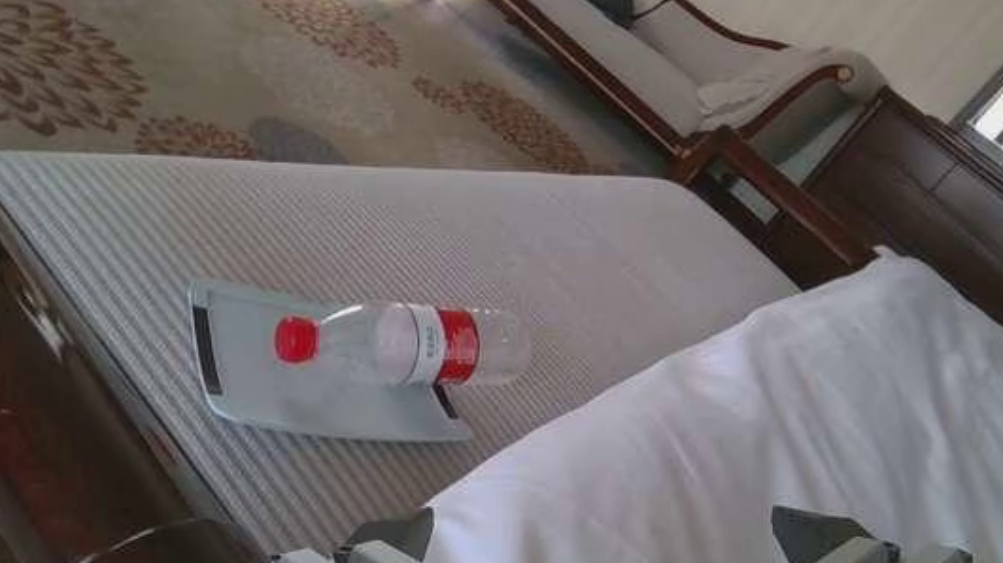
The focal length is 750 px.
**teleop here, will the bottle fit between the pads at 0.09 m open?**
Yes.

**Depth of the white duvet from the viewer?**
0.678 m.

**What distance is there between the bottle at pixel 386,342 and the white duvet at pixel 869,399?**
0.433 m.

